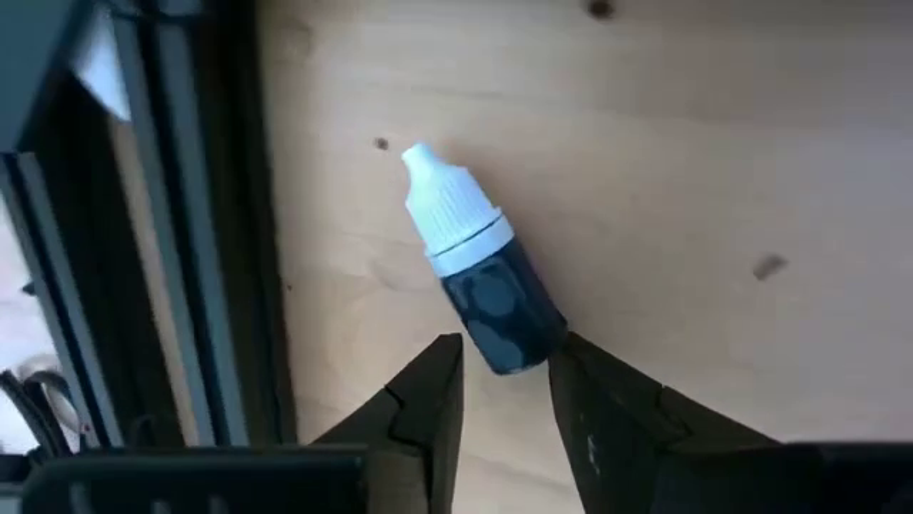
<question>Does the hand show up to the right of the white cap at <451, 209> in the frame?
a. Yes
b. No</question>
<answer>a. Yes</answer>
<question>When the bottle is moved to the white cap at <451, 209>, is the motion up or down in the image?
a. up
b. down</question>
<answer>a. up</answer>
